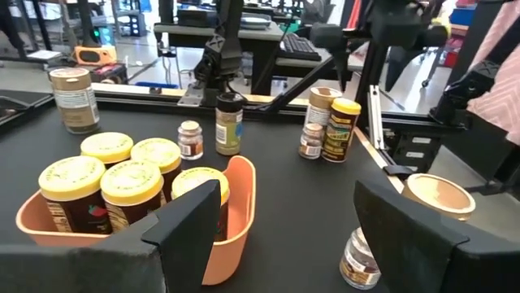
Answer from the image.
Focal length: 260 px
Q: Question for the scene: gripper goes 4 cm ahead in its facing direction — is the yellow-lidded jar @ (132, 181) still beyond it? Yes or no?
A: Yes.
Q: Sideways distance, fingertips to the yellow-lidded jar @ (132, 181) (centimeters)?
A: About 12.0 cm left, I think.
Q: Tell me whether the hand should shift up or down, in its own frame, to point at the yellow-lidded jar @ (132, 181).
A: Shift down.
